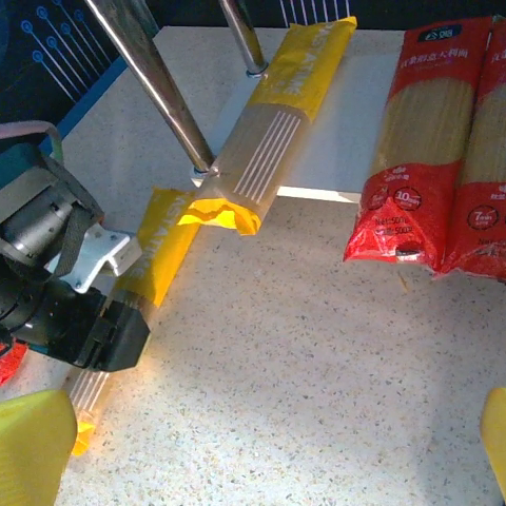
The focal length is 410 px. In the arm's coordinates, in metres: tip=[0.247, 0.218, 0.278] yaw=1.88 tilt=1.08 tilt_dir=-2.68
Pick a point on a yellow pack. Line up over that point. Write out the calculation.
Yellow pack: at (164, 239)
Where the gripper would land: (373, 496)
Offset right in the picture ≈ -0.195 m
Offset up in the picture ≈ 0.254 m
Picture right, in the arm's axes = (cos(yaw), sin(yaw)) = (cos(1.88), sin(1.88)) = (-0.304, 0.953)
Picture up, in the arm's axes = (-sin(yaw), cos(yaw)) = (-0.953, -0.304)
Move = offset right × picture right + offset up × picture up = -0.195 × (-0.304, 0.953) + 0.254 × (-0.953, -0.304) = (-0.183, -0.263) m
New position = tip + move = (0.247, 0.218) + (-0.183, -0.263) = (0.064, -0.045) m
Length of the move = √((-0.183)² + (-0.263)²) = 0.320 m
Lined up before the move (within 0.02 m)? 0.320 ≥ 0.02, so no
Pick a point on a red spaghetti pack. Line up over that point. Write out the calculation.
Red spaghetti pack: at (408, 192)
Where the gripper would land: (373, 496)
Offset right in the picture ≈ 0.060 m
Offset up in the picture ≈ 0.189 m
Picture right, in the arm's axes = (cos(yaw), sin(yaw)) = (cos(1.88), sin(1.88)) = (-0.304, 0.953)
Picture up, in the arm's axes = (-sin(yaw), cos(yaw)) = (-0.953, -0.304)
Move = offset right × picture right + offset up × picture up = 0.060 × (-0.304, 0.953) + 0.189 × (-0.953, -0.304) = (-0.198, 0.000) m
New position = tip + move = (0.247, 0.218) + (-0.198, 0.000) = (0.049, 0.218) m
Length of the move = √((-0.198)² + 0.000²) = 0.198 m
Lined up before the move (within 0.02 m)? 0.198 ≥ 0.02, so no
